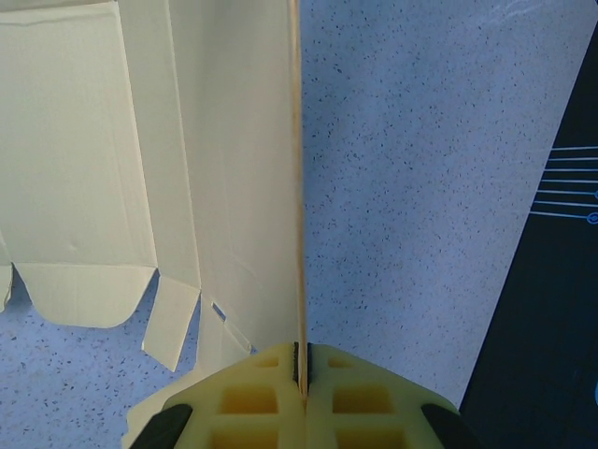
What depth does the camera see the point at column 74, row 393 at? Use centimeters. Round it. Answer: 28 centimeters
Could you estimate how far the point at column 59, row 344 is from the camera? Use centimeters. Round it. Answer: 27 centimeters
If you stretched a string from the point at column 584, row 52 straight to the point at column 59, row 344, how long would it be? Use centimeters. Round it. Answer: 82 centimeters
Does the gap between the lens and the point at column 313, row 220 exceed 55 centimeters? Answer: No
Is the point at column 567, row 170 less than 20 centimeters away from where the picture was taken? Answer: No
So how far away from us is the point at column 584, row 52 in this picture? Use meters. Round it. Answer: 0.60 meters
